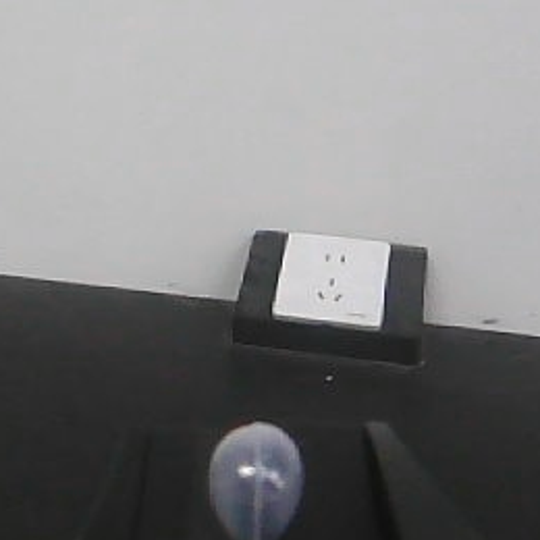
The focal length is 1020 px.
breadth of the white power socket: 3 in
